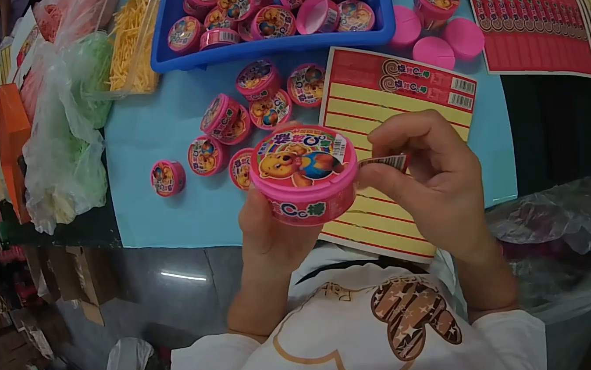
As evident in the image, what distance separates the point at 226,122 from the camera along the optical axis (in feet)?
1.194

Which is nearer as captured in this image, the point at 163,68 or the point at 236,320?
the point at 236,320

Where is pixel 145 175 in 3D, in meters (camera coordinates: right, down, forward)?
(-0.294, -0.014, 0.469)

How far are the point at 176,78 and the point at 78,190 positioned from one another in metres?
0.351

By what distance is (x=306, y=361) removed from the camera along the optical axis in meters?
0.198

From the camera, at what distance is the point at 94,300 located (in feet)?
4.432

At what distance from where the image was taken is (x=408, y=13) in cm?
31.4

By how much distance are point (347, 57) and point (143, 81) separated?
367mm

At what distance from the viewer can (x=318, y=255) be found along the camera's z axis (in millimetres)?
419

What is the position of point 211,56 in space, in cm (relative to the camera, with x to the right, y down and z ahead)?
(-12.8, -18.7, 35.3)

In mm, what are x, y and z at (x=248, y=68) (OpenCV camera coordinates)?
(-73, -172, 371)

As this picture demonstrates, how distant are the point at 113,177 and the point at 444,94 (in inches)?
25.31

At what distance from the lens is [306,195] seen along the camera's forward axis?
0.139m

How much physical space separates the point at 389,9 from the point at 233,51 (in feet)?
0.730

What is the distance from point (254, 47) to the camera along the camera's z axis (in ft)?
1.102

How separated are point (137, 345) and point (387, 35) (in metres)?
2.034

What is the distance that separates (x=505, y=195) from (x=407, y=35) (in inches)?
11.31

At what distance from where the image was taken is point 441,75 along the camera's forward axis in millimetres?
303

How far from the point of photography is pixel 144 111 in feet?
1.485
